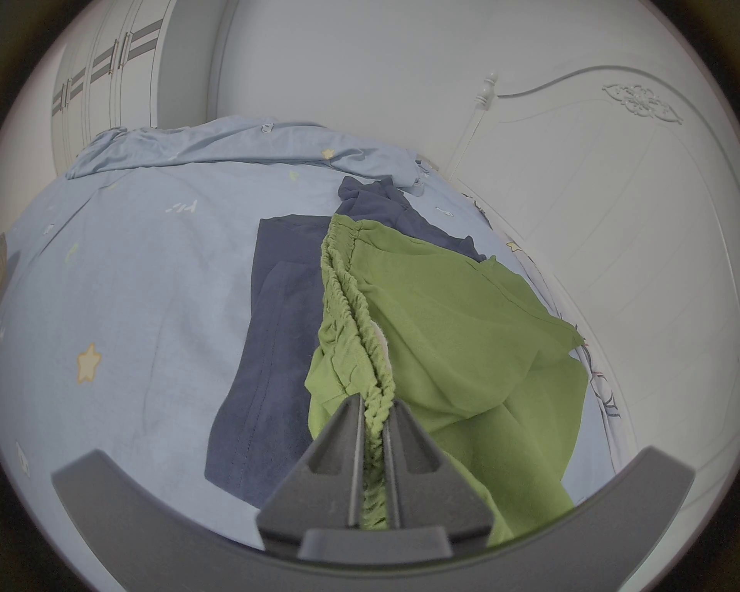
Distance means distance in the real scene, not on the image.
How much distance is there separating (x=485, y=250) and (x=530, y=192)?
0.916 feet

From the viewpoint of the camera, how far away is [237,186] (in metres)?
0.28

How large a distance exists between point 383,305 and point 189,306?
0.16 meters

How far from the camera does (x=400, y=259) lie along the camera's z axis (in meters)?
0.20

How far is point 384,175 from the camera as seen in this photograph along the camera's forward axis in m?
0.45

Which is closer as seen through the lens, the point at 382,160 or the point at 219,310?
the point at 219,310

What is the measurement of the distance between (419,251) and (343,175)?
34.1 cm

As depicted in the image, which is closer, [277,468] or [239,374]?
[277,468]

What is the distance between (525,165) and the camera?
430 millimetres

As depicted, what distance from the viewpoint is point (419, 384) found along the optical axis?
0.12 metres

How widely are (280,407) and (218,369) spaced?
0.05m

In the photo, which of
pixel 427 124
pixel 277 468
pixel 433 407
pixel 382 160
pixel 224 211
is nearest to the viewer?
pixel 277 468

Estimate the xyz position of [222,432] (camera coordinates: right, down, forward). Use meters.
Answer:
(-0.087, 0.080, 0.087)

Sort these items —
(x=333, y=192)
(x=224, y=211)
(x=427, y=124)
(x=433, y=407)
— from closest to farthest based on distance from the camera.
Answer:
(x=433, y=407) → (x=224, y=211) → (x=333, y=192) → (x=427, y=124)

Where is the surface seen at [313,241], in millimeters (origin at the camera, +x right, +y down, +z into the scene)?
(-64, -63, 220)

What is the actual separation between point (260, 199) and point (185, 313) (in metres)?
0.21

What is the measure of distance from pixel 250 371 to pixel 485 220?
2.196 feet

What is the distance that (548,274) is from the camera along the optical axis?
379mm

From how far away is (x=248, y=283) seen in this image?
0.17 meters

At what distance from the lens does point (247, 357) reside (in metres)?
0.13

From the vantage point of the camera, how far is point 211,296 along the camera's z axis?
149mm

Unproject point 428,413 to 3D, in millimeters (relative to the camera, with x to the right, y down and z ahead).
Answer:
(39, 77, 118)

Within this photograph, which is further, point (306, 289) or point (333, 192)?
point (333, 192)
